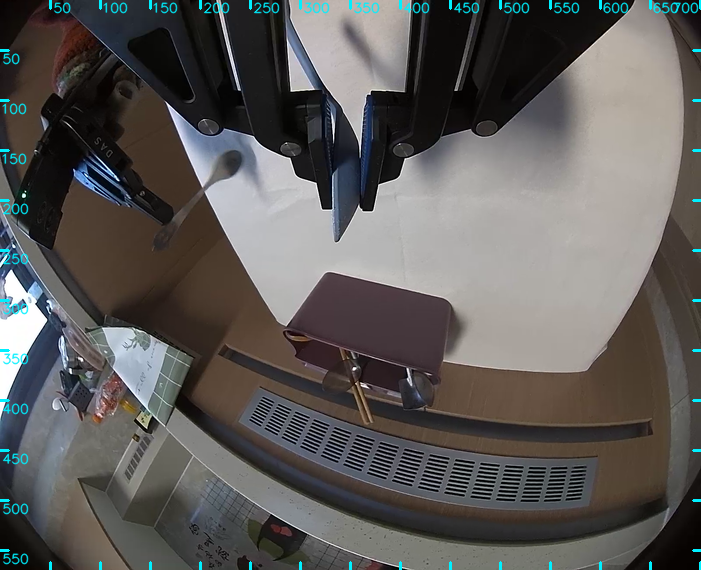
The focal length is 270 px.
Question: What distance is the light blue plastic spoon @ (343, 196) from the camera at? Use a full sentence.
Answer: Seen from the camera, the light blue plastic spoon @ (343, 196) lies at a depth of 0.103 m.

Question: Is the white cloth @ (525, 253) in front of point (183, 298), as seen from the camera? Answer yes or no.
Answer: Yes.

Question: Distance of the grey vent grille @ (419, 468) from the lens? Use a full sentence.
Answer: From the viewpoint of this photo, the grey vent grille @ (419, 468) is 0.291 m away.

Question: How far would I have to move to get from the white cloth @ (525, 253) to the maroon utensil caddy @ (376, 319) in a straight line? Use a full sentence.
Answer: The real-world distance between the white cloth @ (525, 253) and the maroon utensil caddy @ (376, 319) is approximately 0.180 m.

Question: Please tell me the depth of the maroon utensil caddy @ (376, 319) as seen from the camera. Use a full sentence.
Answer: The range from the camera to the maroon utensil caddy @ (376, 319) is 0.305 m.

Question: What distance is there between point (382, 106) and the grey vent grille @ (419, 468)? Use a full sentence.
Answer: The 3D distance between point (382, 106) and the grey vent grille @ (419, 468) comes to 0.397 m.

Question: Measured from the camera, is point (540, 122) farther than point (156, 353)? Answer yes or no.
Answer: No.

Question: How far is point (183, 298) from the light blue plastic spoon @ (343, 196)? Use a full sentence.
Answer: The Euclidean distance from point (183, 298) to the light blue plastic spoon @ (343, 196) measures 0.829 m.

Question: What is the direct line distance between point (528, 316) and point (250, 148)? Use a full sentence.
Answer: The segment joining point (528, 316) and point (250, 148) has a length of 0.392 m.

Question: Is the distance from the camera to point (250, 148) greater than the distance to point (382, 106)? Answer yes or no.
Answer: Yes.

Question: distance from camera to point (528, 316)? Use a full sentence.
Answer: In this image, the depth of point (528, 316) is roughly 0.278 m.

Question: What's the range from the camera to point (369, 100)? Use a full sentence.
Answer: From the lens, point (369, 100) is about 0.068 m away.

